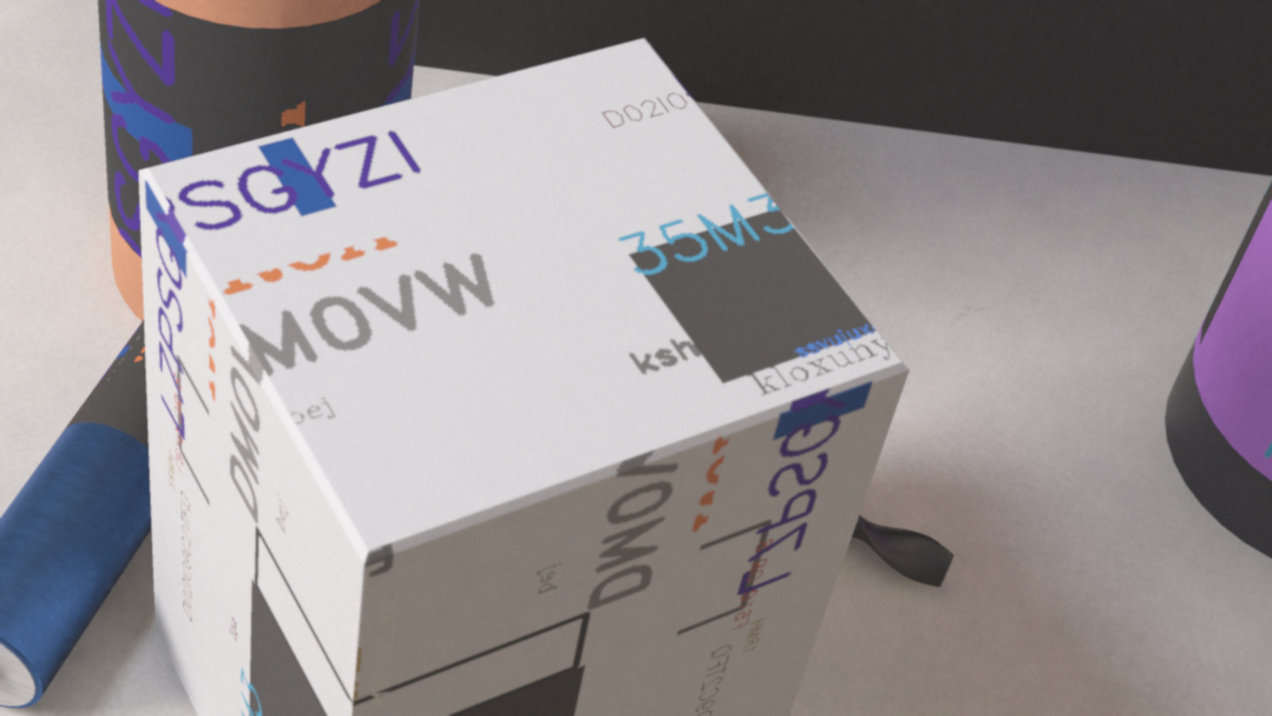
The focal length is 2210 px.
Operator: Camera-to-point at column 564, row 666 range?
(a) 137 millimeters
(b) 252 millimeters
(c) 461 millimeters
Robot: b
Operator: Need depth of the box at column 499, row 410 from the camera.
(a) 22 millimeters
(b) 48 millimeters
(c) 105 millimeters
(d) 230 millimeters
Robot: d
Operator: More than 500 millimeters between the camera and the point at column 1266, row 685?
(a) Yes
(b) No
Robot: b
